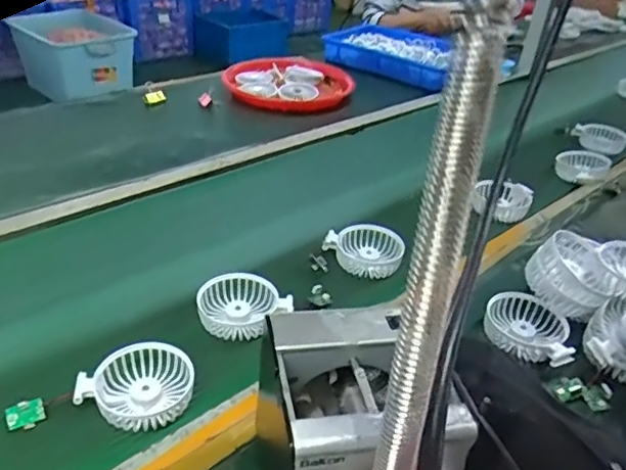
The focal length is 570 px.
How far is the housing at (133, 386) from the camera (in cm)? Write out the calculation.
Opposite edges: (74, 388), (193, 388)
Actual size: about 11.4 cm
Size in pixels = 193 - 74 = 119 px
Distance from the camera = focal length * actual size / size in pixels = 570 * 11.4 / 119 = 54.6 cm
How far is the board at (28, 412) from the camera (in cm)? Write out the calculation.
Opposite edges: (5, 420), (45, 410)
Actual size: about 3.7 cm
Size in pixels = sqrt((45 - 5)^2 + (420 - 410)^2) = 41 px
Distance from the camera = focal length * actual size / size in pixels = 570 * 3.7 / 41 = 51.4 cm
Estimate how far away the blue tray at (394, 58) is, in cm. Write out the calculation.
Opposite edges: (321, 38), (447, 66)
Actual size: about 29.7 cm
Size in pixels = sqrt((447 - 321)^2 + (66 - 38)^2) = 129 px
Distance from the camera = focal length * actual size / size in pixels = 570 * 29.7 / 129 = 131.2 cm
